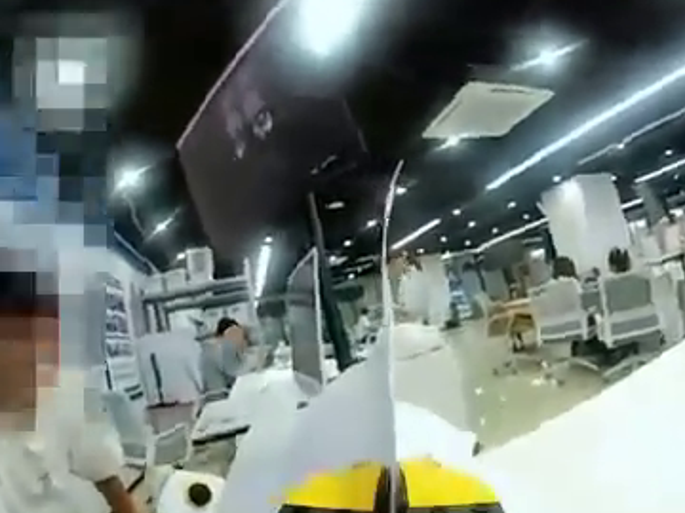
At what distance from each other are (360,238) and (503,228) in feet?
5.987

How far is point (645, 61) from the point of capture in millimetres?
2615

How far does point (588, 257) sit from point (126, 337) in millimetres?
5507

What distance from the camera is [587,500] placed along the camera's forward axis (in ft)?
0.994

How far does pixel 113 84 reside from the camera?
2.314 metres

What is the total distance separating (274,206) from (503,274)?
4.338 m

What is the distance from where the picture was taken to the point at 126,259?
4.095 m

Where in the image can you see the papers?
(351, 422)

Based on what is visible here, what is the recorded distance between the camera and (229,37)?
7.342ft

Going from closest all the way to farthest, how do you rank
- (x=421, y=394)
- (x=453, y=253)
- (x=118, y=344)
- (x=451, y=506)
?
1. (x=451, y=506)
2. (x=421, y=394)
3. (x=118, y=344)
4. (x=453, y=253)

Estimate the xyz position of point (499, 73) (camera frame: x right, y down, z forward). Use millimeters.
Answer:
(1169, -1453, 2705)

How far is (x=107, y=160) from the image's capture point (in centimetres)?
310.6

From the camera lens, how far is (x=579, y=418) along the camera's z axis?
0.532 m

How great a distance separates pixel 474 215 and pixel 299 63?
4.564 metres

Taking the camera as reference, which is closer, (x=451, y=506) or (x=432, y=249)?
(x=451, y=506)

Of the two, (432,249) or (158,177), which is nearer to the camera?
(158,177)

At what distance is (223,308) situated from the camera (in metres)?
4.759

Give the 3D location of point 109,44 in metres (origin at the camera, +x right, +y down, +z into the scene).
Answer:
(-1.511, -1.354, 1.964)
